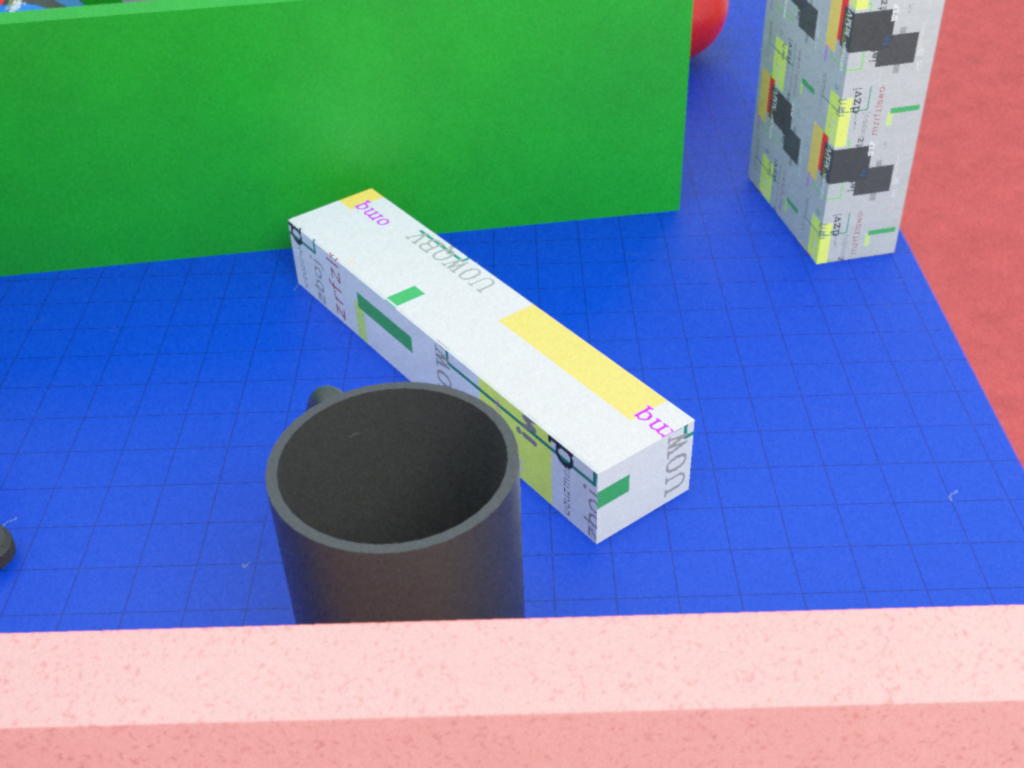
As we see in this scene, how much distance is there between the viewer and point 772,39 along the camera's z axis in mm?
555

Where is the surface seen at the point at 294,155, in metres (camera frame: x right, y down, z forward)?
(-0.100, -0.105, 0.543)

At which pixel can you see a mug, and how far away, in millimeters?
[395,494], 364 millimeters

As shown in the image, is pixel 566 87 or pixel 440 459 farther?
pixel 566 87

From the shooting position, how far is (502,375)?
433 mm

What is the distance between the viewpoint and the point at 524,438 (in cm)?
42.4

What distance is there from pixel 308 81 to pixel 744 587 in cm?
29.0

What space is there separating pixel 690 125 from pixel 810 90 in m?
0.142

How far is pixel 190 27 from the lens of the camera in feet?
1.640

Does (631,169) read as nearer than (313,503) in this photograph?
No

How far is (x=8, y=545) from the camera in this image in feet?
1.351

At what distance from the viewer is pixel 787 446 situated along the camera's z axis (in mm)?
450

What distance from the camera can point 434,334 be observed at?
1.490 feet

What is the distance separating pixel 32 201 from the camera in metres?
0.539

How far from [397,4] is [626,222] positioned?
0.154 m

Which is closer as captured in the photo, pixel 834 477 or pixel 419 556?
pixel 419 556

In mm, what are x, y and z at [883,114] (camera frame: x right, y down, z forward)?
(158, -115, 504)
